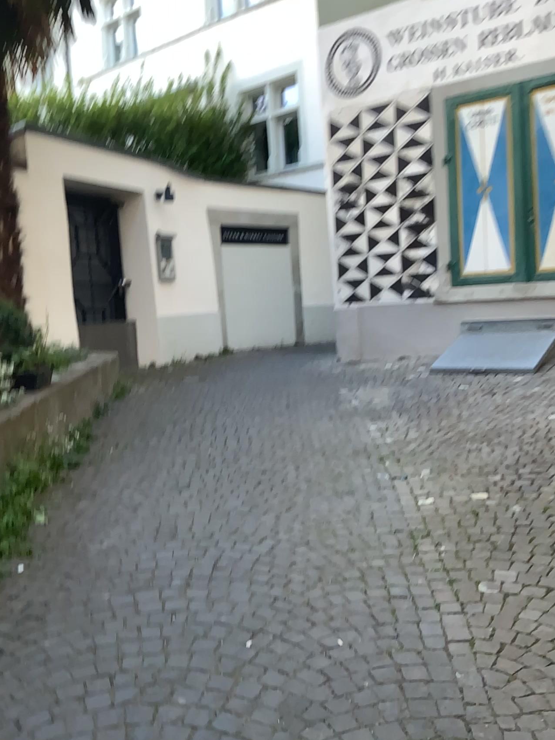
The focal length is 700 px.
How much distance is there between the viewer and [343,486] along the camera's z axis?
3783 mm

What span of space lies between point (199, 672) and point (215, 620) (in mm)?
295

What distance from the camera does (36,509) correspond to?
3342mm

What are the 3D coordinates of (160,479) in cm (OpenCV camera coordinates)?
(-65, 61, 388)

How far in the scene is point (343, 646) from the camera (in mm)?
2241

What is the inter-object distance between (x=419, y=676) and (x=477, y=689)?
6.6 inches

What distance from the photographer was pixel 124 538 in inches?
121

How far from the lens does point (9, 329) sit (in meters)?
4.31

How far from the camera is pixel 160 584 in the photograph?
264 cm

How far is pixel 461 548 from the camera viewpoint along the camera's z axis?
2.92 m

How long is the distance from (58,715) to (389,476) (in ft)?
7.79

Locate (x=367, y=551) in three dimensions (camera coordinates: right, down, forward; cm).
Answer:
(37, 76, 294)

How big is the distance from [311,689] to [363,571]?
0.78m

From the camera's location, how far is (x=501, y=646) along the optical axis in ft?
7.24

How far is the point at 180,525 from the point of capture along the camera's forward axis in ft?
10.5

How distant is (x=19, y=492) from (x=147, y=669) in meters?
1.45

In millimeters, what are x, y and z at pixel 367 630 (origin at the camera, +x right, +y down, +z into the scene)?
(297, 866, 2334)
